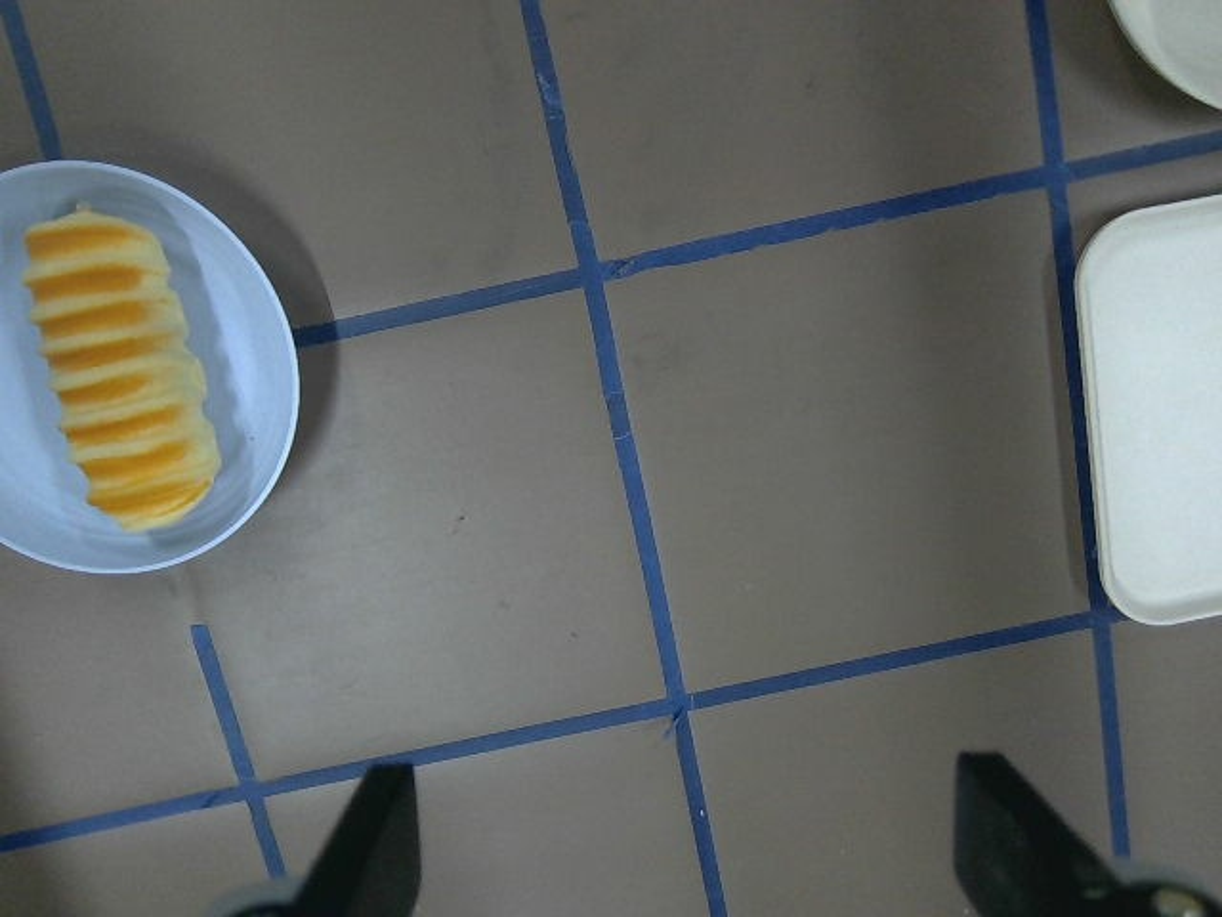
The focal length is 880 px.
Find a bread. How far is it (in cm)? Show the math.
Pixel: (128, 383)
Endpoints: (80, 211), (166, 524)
Span in pixels = √((166 − 80)² + (524 − 211)²) = 325 px
Actual span ≈ 15.1 cm
Distance = focal length × actual span ÷ span in pixels = 880 × 15.1 ÷ 325 = 40.9 cm
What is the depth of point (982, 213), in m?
0.448
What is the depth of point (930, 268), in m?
0.453
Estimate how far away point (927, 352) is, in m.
0.462
